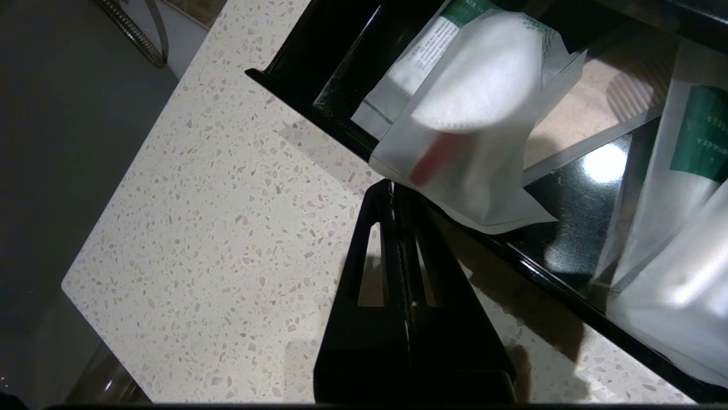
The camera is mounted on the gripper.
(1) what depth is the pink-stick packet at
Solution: 12.6 centimetres
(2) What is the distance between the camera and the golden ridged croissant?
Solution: I can't find the golden ridged croissant in this picture.
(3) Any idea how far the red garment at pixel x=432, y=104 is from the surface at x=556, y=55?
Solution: I don't see a red garment.
